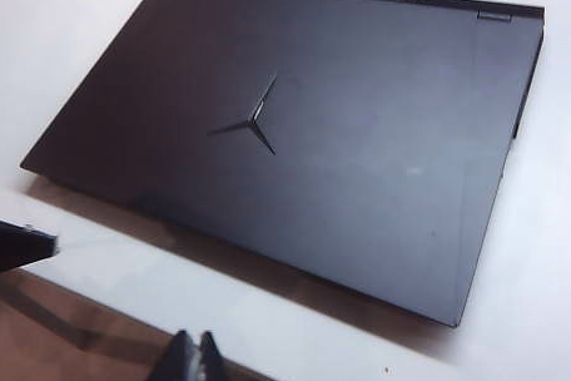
**Question:** How much does the wrist need to advance for the fingertips to be even with the lid near <301, 129>? Tell me briefly.
**Answer:** Approximately 29.7 centimeters.

**Question:** If you want to line up with the lid near <301, 129>, is it a left or a right move? Tell me briefly.
**Answer:** Right for the lid near <301, 129>.

